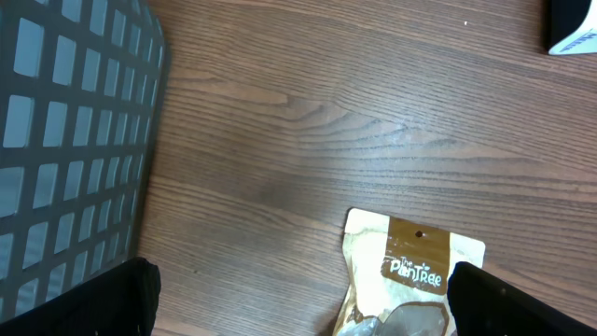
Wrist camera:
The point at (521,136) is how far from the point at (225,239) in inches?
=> 13.4
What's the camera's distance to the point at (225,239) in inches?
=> 13.4
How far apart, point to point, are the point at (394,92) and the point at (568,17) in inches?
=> 6.5
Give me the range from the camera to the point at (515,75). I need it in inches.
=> 12.4
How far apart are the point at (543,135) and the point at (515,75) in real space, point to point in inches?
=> 2.8
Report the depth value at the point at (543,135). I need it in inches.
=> 12.5
